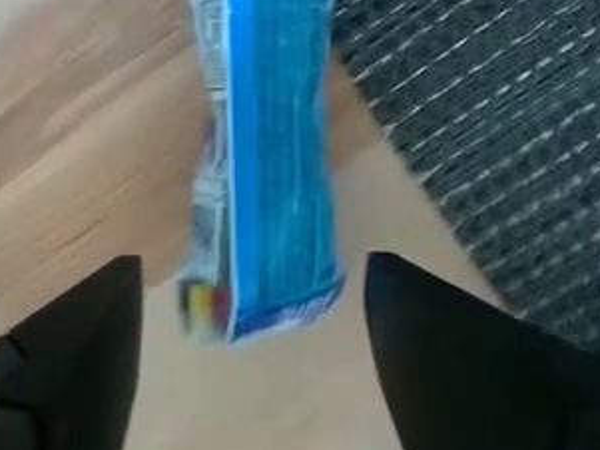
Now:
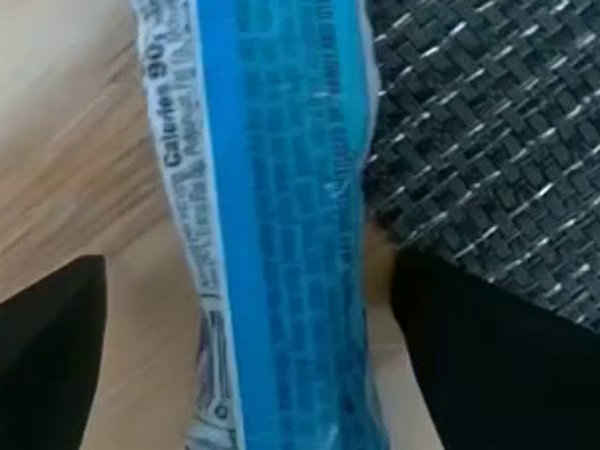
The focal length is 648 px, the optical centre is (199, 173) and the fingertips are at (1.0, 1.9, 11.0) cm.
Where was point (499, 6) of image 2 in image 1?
out of view
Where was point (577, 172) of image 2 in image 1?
[485, 31]
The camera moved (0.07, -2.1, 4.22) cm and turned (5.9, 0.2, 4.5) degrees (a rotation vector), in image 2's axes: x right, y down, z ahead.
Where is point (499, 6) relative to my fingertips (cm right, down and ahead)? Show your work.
Match in image 1: out of view, so can't triangulate
Depth ≈ 9.7 cm
Right of the camera = (x - centre x) * depth / focal length = (499 - 199) * 9.7 / 648 = 4.5 cm
Down from the camera = (y - centre y) * depth / focal length = (6 - 173) * 9.7 / 648 = -2.5 cm
From the fingertips = (right, down, depth) - fingertips = (4.5, -2.5, 9.7) - (1.0, 1.9, 11.0) = (3.5, -4.4, -1.3) cm
Would the fingertips close on that exact spot? no
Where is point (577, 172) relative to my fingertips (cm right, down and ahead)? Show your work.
Match in image 1: (485, 31)
Lens distortion: small
Corrected for the turn = (485, 31) rotated by (-5.9, -0.2, -4.5) degrees = (468, 78)
Shift in x = 468 - 577 = -109 px
Pixels from centre = 468 - 199 = 269 px
Depth = (focal length * move right - pixels from centre * move ahead) / shift = (648 * 0.07 - 269 * 4.22) / (-109) = (45.36 - 1135.18) / (-109) = -1089.82 / (-109) = 10.0 cm
Right of the camera = (x - centre x) * depth / focal length = (577 - 199) * 10.0 / 648 = 5.8 cm
Down from the camera = (y - centre y) * depth / focal length = (172 - 173) * 10.0 / 648 = 0.0 cm
From the fingertips = (right, down, depth) - fingertips = (5.8, 0.0, 10.0) - (1.0, 1.9, 11.0) = (4.8, -1.9, -1.0) cm
Would the fingertips close on that exact spot? no
